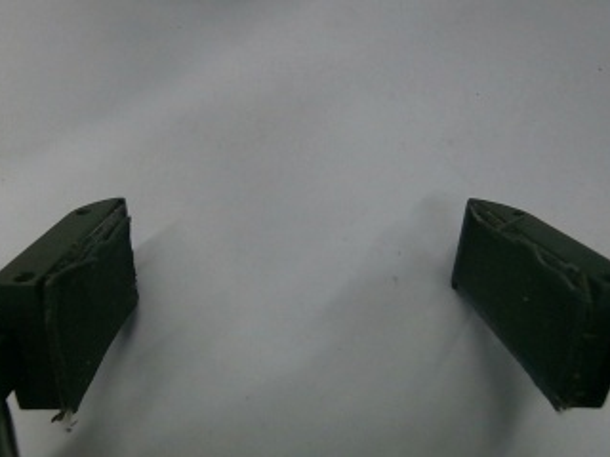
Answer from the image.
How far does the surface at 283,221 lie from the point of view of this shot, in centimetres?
About 11.0 centimetres from the camera.
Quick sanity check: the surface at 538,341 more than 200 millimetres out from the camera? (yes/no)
No
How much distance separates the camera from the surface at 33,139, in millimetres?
I'd say 114 millimetres.
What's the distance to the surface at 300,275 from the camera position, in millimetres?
That's 104 millimetres.
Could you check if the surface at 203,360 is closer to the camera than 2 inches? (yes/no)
No
